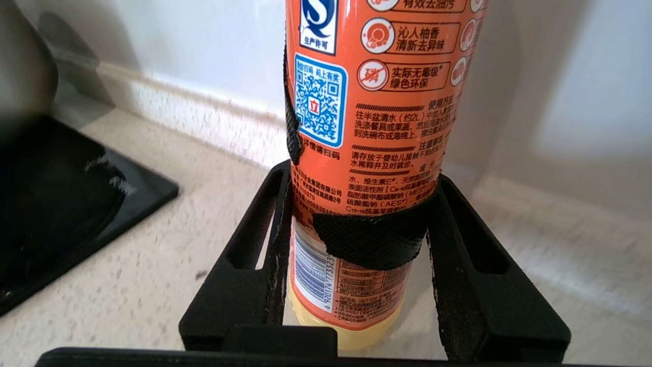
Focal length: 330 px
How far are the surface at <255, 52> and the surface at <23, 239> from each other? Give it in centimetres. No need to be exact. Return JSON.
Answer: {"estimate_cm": 19}
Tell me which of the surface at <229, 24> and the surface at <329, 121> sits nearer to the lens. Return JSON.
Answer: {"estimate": "surface at <329, 121>"}
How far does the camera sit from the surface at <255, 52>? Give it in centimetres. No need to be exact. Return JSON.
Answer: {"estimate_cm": 22}
